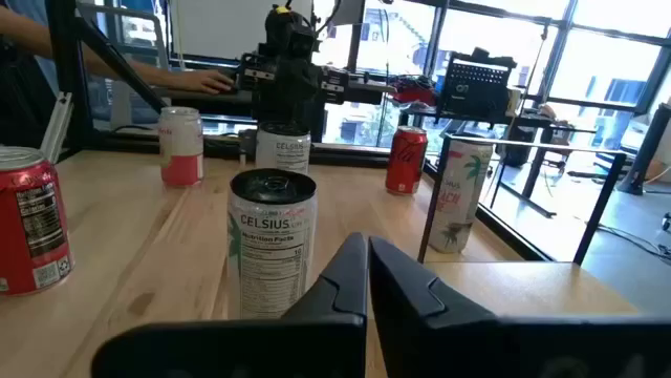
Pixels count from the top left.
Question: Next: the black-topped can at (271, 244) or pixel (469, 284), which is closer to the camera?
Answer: the black-topped can at (271, 244)

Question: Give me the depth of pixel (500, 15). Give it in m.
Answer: 3.724 meters

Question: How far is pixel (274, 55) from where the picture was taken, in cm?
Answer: 54.7 centimeters

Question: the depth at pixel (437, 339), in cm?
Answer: 5.2 centimeters

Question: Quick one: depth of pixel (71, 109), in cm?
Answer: 62.2 centimeters

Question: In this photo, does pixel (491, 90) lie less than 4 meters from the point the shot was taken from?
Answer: yes

